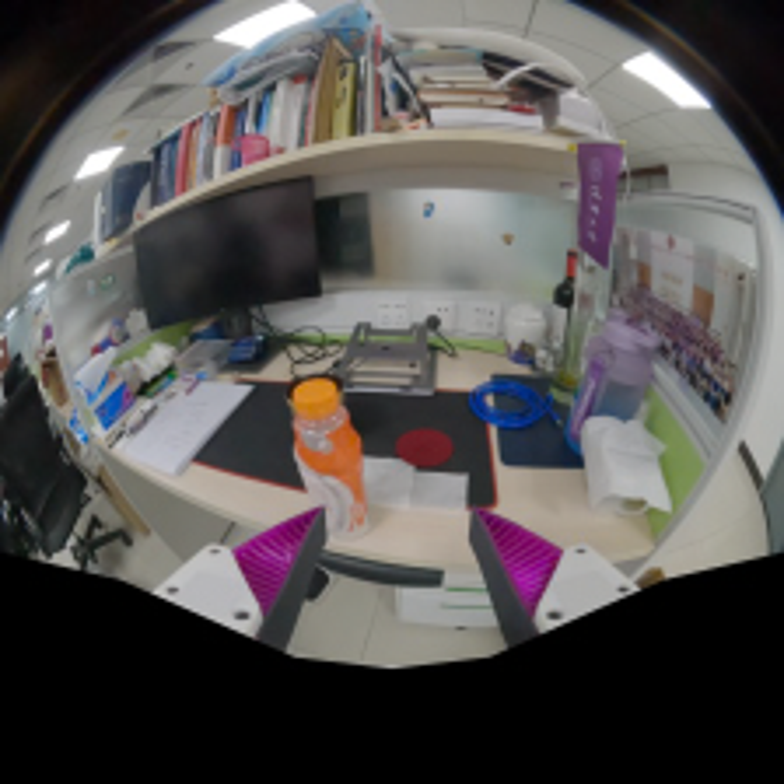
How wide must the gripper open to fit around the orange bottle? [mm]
65
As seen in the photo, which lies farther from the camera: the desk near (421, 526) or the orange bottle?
desk
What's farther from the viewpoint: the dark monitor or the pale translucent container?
dark monitor
